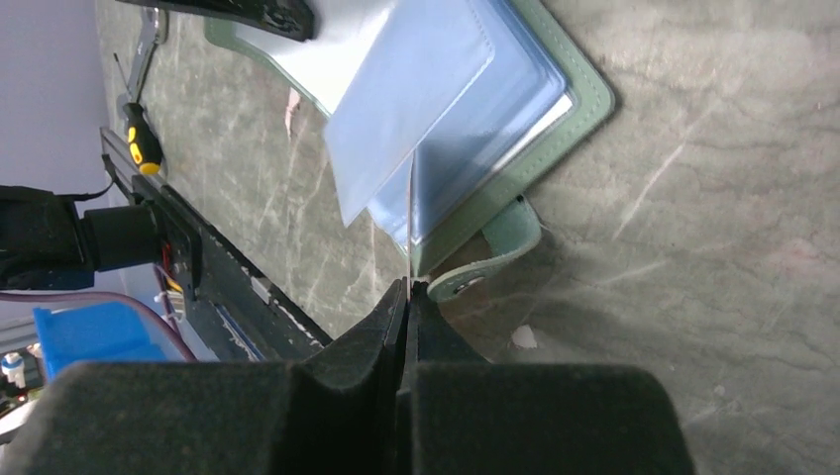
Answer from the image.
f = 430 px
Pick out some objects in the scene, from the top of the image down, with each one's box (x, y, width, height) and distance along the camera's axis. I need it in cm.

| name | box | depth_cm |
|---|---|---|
| green folder | [205, 0, 410, 301] | 14.6 |
| blue paper stack | [325, 0, 241, 246] | 14.2 |
| metal wrench | [117, 7, 51, 121] | 36.6 |
| yellow black screwdriver | [114, 53, 49, 121] | 42.2 |
| blue plastic bin | [34, 303, 141, 77] | 58.5 |

